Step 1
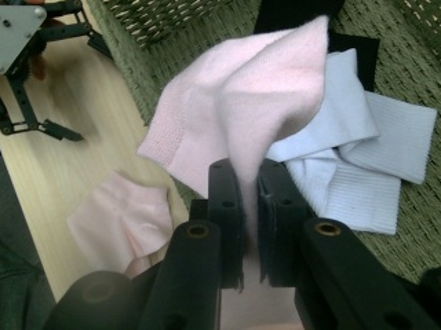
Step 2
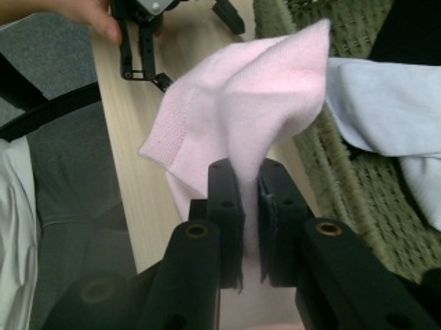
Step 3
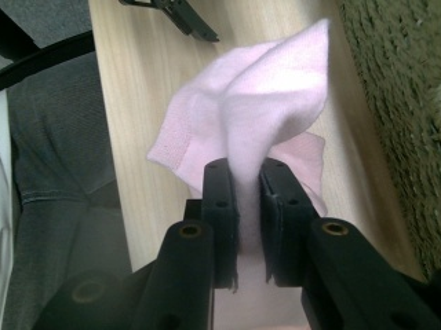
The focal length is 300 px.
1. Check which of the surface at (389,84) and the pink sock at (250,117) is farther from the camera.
surface at (389,84)
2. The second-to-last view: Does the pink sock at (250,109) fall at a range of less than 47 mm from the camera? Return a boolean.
False
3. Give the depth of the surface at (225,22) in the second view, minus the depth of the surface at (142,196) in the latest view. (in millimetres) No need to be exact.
93
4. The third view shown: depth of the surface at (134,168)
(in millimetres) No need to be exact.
234
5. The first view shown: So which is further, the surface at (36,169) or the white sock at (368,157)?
surface at (36,169)
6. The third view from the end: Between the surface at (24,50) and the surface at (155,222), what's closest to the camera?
surface at (24,50)
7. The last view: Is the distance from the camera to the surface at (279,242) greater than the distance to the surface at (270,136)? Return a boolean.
False
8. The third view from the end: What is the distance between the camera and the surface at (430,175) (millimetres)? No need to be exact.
265
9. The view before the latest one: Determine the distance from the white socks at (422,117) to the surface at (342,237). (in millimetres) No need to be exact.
243
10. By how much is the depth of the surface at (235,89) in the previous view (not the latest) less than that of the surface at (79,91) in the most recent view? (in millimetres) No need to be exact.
231
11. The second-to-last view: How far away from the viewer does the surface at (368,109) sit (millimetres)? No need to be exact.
257
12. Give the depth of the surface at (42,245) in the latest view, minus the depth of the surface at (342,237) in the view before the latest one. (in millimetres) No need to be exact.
247
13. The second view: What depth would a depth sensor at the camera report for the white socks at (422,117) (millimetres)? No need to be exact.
254
